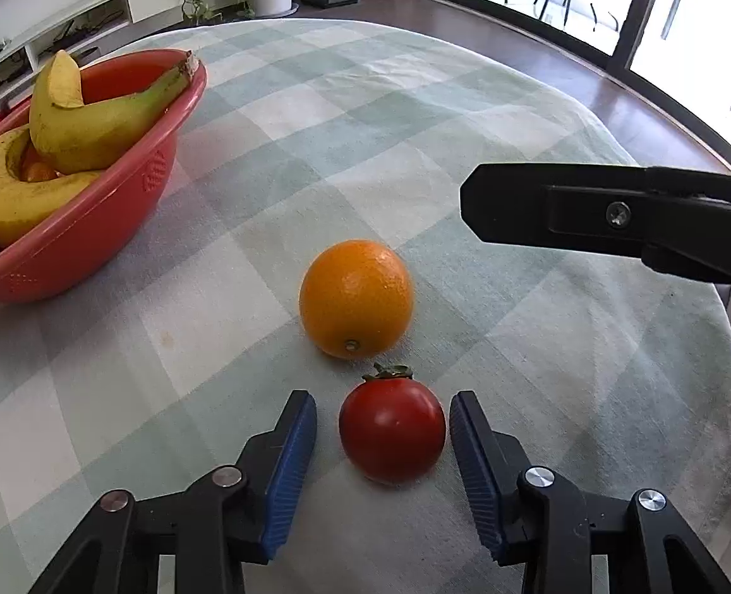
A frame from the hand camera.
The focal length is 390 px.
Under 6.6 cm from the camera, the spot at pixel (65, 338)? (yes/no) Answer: no
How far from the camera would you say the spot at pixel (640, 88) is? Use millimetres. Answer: approximately 1388 mm
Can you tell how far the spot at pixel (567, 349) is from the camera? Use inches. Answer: approximately 5.4 in
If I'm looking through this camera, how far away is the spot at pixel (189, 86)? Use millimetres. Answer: approximately 141 mm
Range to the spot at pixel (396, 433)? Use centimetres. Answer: approximately 10.3 cm
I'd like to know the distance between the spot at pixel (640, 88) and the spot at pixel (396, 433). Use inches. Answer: approximately 84.9 in
